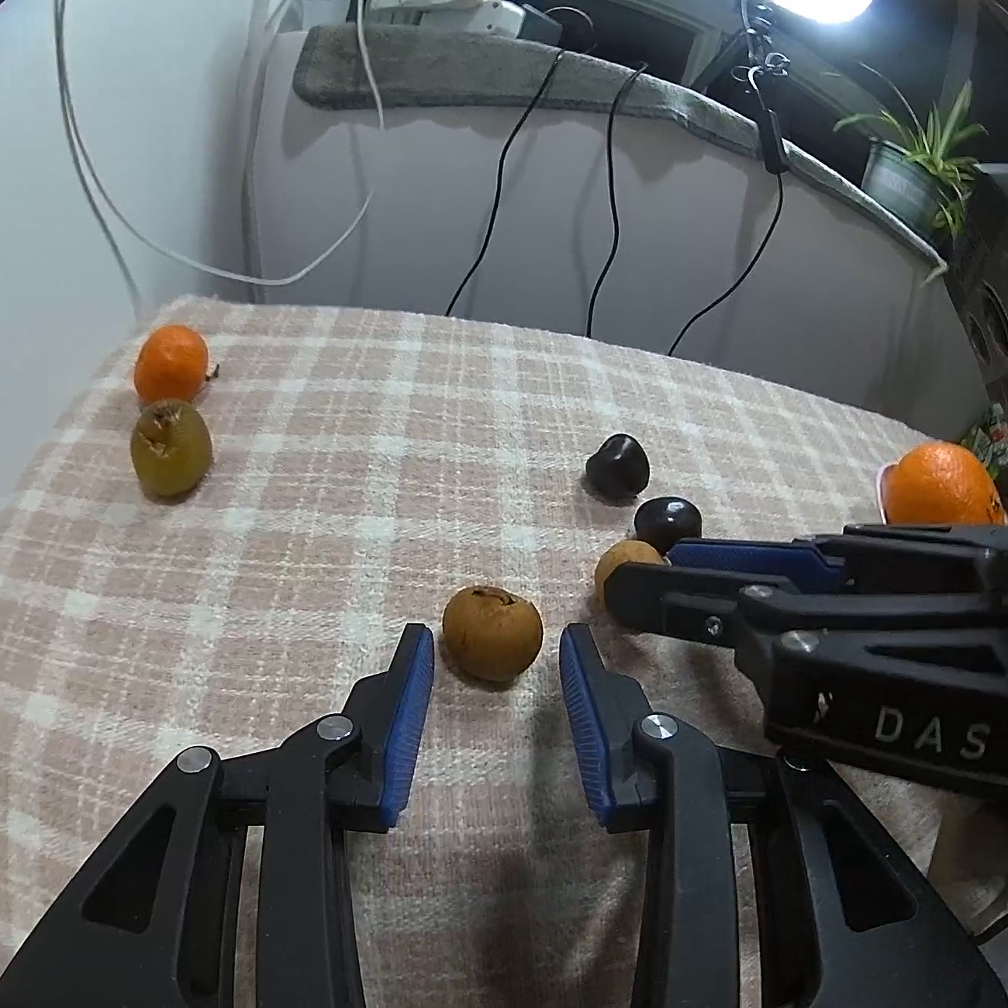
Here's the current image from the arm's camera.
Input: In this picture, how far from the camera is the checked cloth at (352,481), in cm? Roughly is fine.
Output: Roughly 17 centimeters from the viewpoint.
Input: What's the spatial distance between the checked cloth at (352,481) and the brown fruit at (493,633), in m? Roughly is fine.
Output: approx 0.08 meters
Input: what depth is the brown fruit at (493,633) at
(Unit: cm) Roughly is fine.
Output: It's 12 centimeters away.
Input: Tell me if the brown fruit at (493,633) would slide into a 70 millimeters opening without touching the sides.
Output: Yes
